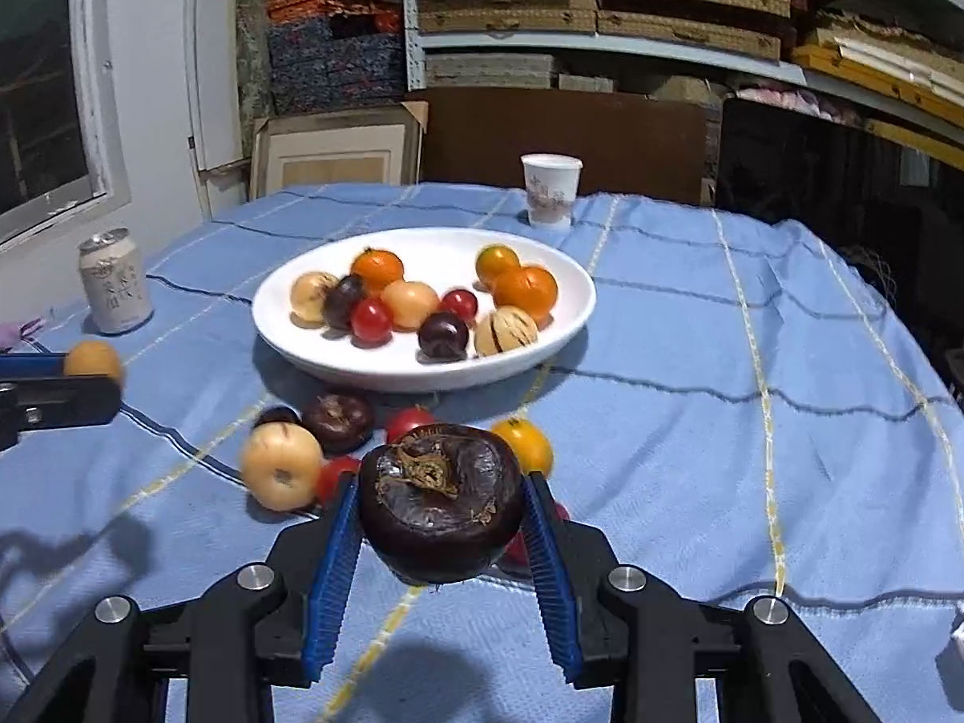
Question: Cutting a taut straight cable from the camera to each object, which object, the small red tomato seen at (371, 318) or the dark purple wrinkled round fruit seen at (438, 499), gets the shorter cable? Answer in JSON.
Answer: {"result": "the dark purple wrinkled round fruit"}

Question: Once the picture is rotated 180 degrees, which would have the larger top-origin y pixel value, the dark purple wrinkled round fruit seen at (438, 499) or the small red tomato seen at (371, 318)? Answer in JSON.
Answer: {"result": "the small red tomato"}

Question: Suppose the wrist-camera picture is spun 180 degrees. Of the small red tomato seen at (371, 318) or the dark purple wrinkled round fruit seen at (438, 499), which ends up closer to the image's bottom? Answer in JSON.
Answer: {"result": "the small red tomato"}

